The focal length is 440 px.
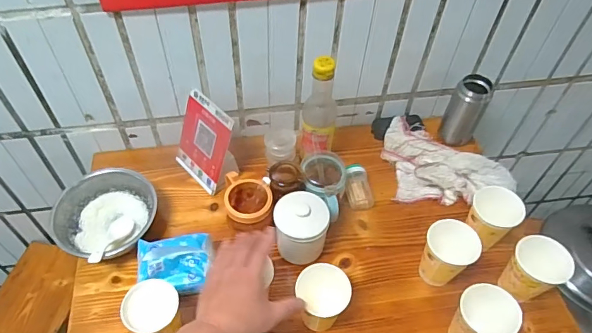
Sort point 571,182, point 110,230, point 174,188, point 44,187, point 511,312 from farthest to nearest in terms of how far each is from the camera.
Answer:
point 571,182 > point 44,187 > point 174,188 > point 110,230 > point 511,312

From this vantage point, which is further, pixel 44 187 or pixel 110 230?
pixel 44 187

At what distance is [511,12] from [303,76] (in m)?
0.376

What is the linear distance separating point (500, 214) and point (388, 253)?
0.189 metres

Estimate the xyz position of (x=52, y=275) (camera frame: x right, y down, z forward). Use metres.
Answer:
(-0.607, 0.272, 1.037)

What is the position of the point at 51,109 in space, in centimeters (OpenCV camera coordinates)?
(-45.3, -10.5, 78.5)

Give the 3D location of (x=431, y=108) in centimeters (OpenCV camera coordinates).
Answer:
(28.5, -12.1, 94.8)

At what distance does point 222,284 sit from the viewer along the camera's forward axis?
20.93 inches

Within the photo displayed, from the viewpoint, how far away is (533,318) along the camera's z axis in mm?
696

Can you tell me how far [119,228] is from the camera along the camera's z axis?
762 millimetres

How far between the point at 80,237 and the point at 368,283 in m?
0.511

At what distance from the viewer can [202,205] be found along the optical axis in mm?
830

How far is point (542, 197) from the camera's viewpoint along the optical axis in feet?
4.275

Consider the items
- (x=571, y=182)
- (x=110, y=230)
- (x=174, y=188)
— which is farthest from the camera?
(x=571, y=182)

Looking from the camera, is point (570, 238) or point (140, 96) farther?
point (570, 238)

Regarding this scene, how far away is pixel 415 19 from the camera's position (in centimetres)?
78.1

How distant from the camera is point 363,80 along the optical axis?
868 millimetres

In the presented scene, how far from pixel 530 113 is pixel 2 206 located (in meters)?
1.235

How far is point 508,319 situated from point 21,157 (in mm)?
927

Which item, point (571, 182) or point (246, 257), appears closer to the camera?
point (246, 257)

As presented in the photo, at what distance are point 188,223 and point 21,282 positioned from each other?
1.846ft

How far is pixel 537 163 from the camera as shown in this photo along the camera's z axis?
1.178 metres

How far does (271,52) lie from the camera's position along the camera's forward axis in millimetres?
782
